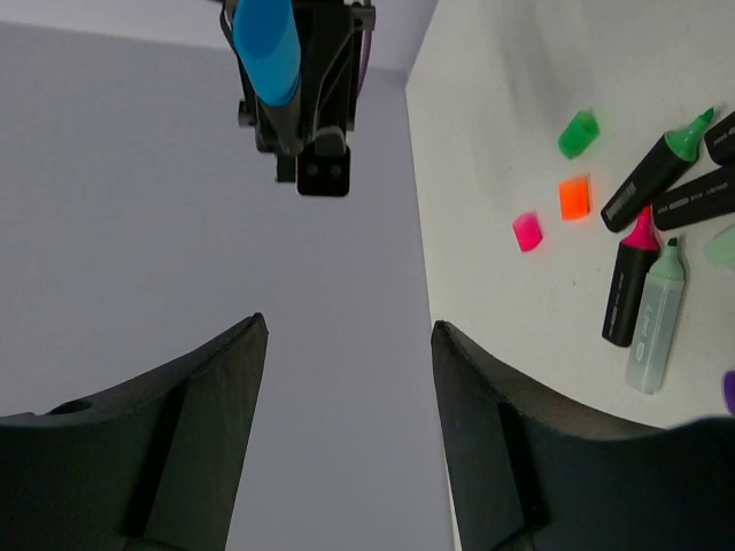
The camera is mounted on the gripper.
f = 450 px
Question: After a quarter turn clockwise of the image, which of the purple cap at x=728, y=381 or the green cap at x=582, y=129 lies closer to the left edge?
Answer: The purple cap.

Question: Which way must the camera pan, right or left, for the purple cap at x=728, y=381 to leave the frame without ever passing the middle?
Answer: Left.

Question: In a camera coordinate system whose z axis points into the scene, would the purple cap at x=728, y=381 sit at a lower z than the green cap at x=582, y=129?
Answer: Yes.

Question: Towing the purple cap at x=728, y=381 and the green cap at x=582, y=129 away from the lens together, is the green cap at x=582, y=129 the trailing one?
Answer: No.

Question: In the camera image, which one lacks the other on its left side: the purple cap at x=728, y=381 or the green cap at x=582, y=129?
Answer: The green cap.

